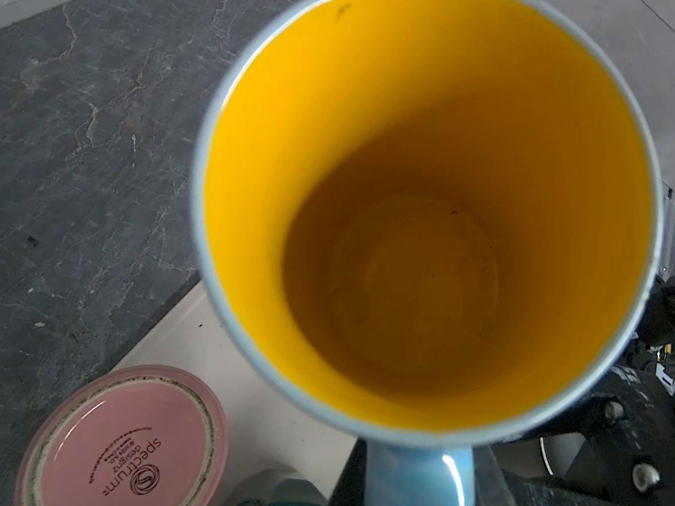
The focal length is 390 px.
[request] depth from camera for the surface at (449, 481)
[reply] 0.060 metres
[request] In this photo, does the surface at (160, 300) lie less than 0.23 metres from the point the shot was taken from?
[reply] nope
